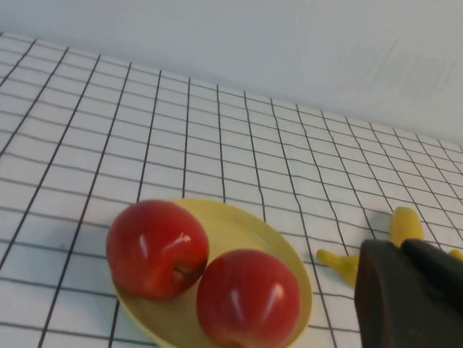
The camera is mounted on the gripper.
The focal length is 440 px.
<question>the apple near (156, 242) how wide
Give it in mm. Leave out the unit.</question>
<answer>79</answer>
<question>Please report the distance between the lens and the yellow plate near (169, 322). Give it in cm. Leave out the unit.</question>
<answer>36.0</answer>
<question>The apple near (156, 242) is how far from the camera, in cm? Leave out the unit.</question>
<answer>32.3</answer>
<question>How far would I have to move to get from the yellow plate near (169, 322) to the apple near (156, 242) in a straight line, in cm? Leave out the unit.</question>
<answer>7.9</answer>
